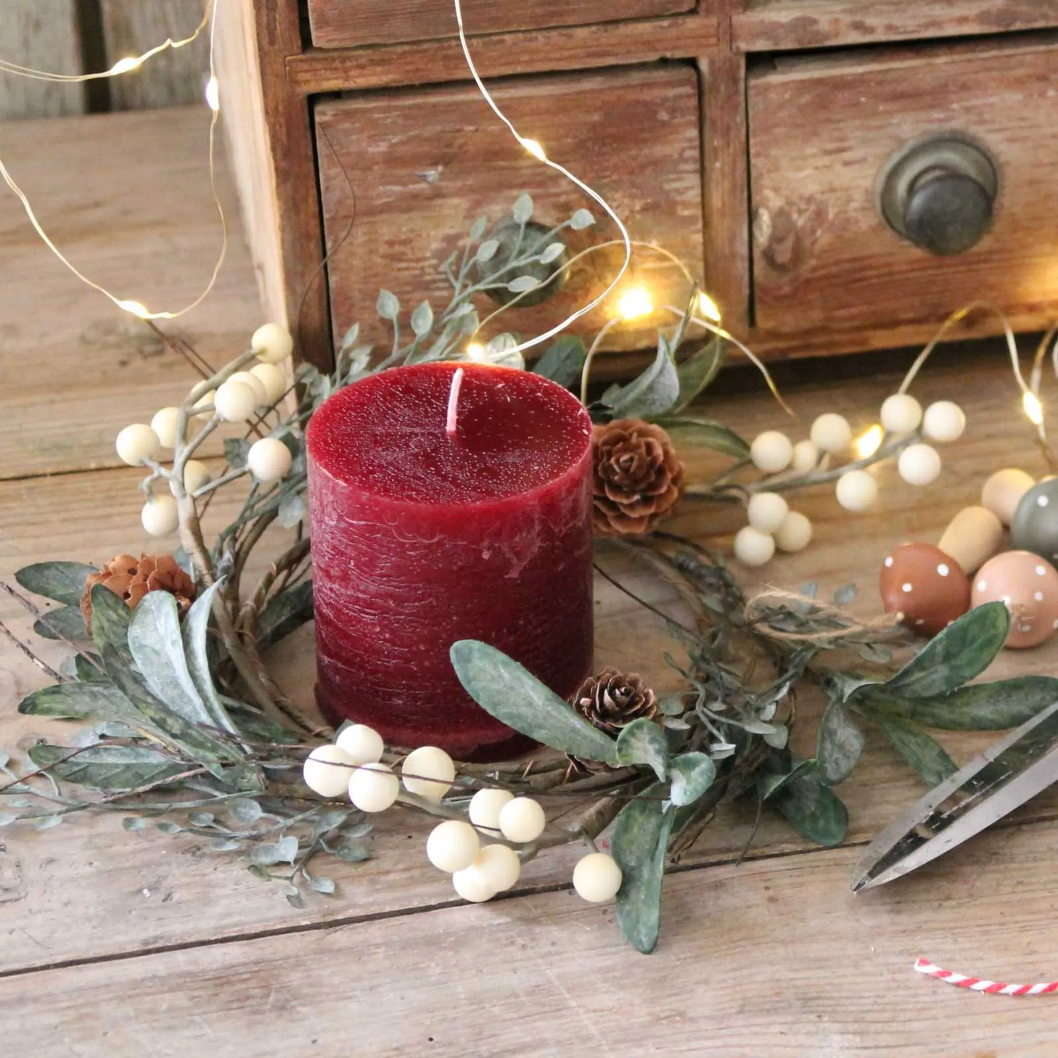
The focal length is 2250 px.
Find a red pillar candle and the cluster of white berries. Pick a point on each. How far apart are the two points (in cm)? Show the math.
Red pillar candle: at (447, 547), depth ~ 51.2 cm
Cluster of white berries: at (449, 835), depth ~ 49.2 cm
Difference across the image ~ 6.3 cm
Depth difference = 51.2 - 49.2 = 2.0 cm
Total distance = sqrt(difference across the image**2 + depth difference**2) = sqrt(6.3**2 + 2.0**2) = 6.6 cm
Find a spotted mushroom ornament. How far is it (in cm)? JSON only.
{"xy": [924, 587], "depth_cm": 57.7}
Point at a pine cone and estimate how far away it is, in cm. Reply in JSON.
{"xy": [633, 477], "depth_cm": 59.8}
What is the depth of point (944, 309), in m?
0.683
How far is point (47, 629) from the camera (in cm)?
58.2
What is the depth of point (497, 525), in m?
0.511
